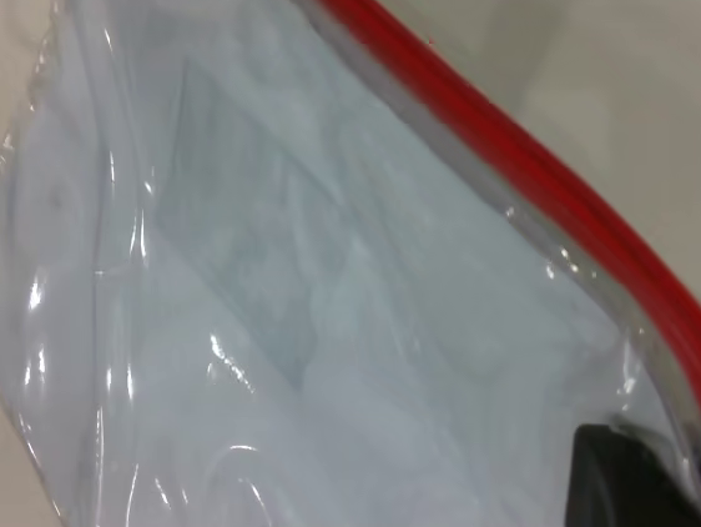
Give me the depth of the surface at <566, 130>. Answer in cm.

21.9 centimeters

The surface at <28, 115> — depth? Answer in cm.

34.8 centimeters

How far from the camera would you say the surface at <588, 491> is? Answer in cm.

10.8 centimeters

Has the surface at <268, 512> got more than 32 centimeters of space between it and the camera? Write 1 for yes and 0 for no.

0

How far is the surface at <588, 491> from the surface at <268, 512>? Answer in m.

0.135 meters

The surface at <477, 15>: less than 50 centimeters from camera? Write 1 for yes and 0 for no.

1

